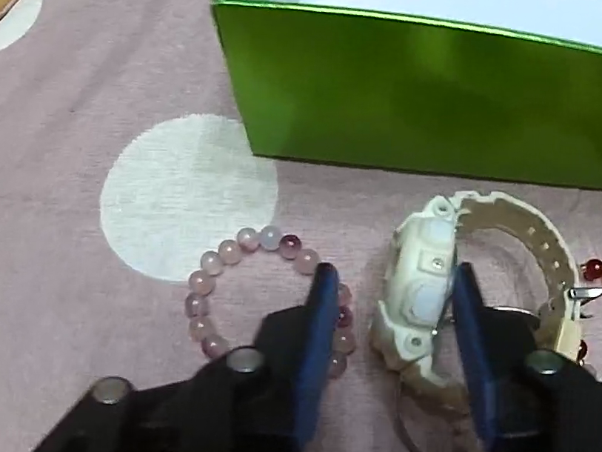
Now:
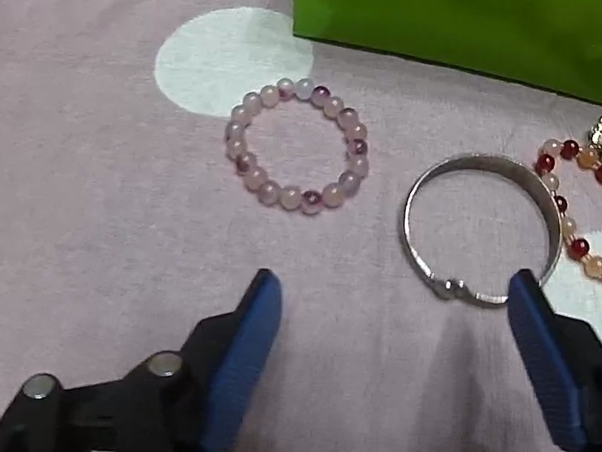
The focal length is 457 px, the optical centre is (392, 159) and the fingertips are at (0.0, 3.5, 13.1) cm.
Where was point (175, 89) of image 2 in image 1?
[125, 244]
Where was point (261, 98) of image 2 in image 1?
[221, 257]
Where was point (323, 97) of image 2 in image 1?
[294, 249]
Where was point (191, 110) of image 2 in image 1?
[146, 274]
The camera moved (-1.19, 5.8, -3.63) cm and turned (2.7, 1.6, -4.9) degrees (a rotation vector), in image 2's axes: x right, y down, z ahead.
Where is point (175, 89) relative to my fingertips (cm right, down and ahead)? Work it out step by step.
In image 1: (125, 244)
Lens distortion: too large to triangulate
Depth ≈ 17.4 cm
Right of the camera ≈ -9.1 cm
Down from the camera ≈ -2.9 cm
Offset = (right, down, depth) - fingertips = (-9.1, -2.9, 17.4) - (0.0, 3.5, 13.1) = (-9.1, -6.4, 4.3) cm
Between the fingers? no
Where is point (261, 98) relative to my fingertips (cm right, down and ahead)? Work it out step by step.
In image 1: (221, 257)
Lens distortion: large, but it mostly cancels out here
Corrected for the turn = (221, 257) rotated by (-2.7, -1.6, 4.9) degrees = (196, 265)
Disparity in y = 265 - 98 = 167 px
Pixels from centre = 265 - 159 = 106 px
Depth = (focal length * move down - pixels from centre * move ahead) / disparity = (457 * 5.8 - 106 * (-3.63)) / 167 = (2650.6 - (-384.78)) / 167 = 3035.38 / 167 = 18.2 cm
Right of the camera ≈ -5.4 cm
Down from the camera ≈ -2.5 cm
Offset = (right, down, depth) - fingertips = (-5.4, -2.5, 18.2) - (0.0, 3.5, 13.1) = (-5.4, -6.0, 5.1) cm
Between the fingers? no
